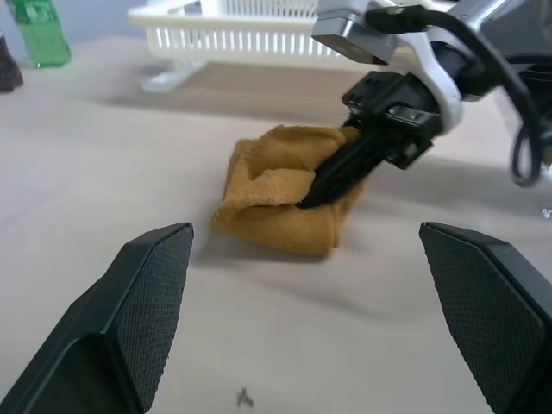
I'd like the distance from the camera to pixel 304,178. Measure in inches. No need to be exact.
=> ~8 inches
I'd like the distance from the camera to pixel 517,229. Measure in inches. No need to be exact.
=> ~9 inches
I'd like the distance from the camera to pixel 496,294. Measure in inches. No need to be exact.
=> ~3 inches
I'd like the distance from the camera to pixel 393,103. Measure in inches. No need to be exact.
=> ~8 inches
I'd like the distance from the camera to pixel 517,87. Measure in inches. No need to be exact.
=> ~7 inches
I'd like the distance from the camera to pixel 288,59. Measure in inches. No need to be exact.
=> ~14 inches
